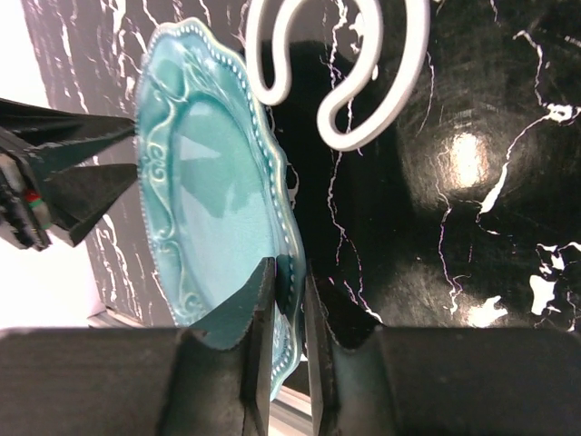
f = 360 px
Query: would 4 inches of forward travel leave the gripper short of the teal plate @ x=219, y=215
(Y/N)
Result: N
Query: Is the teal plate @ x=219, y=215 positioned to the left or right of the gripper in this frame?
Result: Left for the teal plate @ x=219, y=215.
